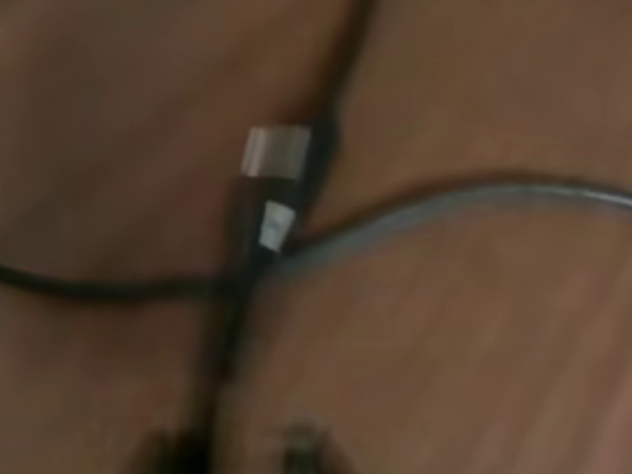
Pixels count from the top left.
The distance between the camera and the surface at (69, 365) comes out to 20.8 cm.
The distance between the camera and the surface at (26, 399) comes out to 20.5 cm.
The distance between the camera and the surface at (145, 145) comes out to 22.9 cm.
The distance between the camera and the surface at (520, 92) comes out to 23.3 cm.
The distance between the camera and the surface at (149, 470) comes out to 19.9 cm.
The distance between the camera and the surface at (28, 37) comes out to 24.1 cm.
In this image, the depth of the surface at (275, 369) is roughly 20.8 cm.
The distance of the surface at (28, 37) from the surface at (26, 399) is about 12.1 cm.
